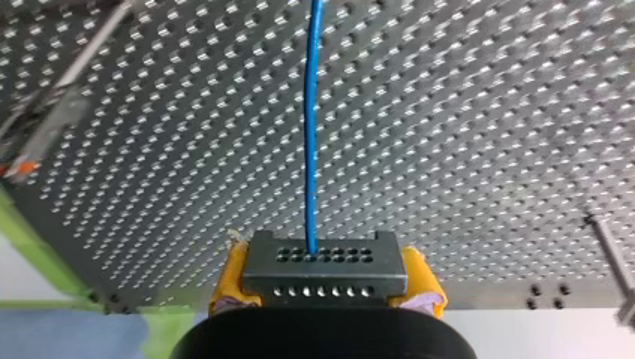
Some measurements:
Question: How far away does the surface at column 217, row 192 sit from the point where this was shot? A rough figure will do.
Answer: 16 in

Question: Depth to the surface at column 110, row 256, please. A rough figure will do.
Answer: 20 in

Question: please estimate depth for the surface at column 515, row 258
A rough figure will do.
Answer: 18 in

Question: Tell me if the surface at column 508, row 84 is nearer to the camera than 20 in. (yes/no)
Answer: yes

